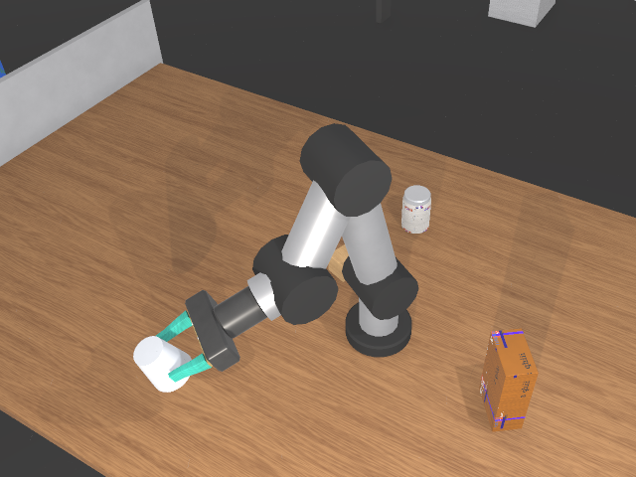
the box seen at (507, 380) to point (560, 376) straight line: 0.8 ft
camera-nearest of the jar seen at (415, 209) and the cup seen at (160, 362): the cup
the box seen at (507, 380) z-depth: 3.8 ft
